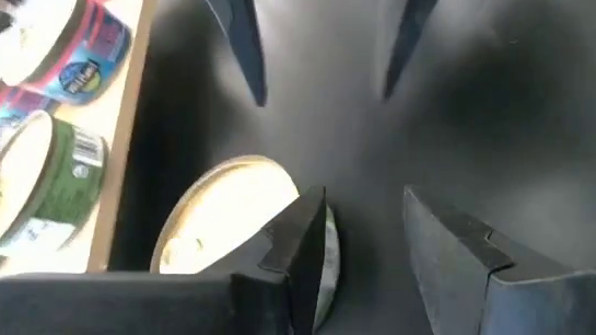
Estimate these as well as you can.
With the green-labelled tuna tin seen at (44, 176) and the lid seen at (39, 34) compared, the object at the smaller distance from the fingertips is the green-labelled tuna tin.
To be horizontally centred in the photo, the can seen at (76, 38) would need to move right.
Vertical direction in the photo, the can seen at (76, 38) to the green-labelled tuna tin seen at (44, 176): down.
